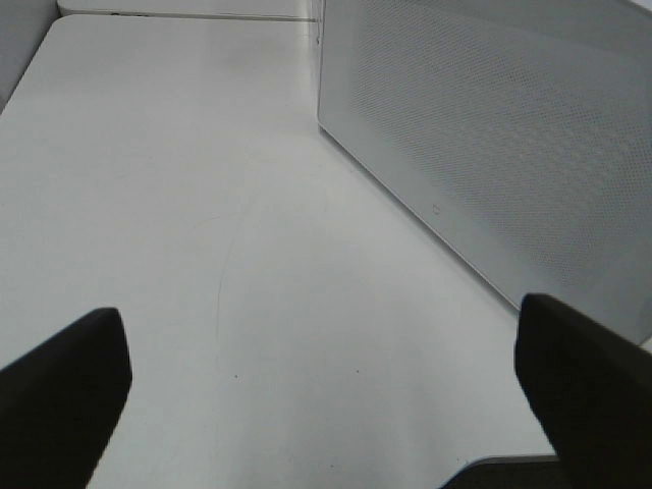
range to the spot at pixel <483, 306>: 16.4 inches
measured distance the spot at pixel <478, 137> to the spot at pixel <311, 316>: 7.4 inches
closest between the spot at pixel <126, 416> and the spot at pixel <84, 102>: the spot at pixel <126, 416>
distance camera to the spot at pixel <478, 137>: 14.0 inches
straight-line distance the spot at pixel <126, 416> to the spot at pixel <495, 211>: 11.8 inches
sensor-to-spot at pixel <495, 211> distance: 14.7 inches
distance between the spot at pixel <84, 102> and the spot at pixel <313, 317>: 15.0 inches
